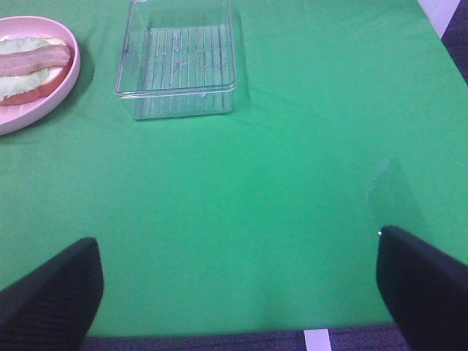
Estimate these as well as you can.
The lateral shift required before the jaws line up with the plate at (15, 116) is 233 mm left.
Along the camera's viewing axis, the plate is 405 mm out.
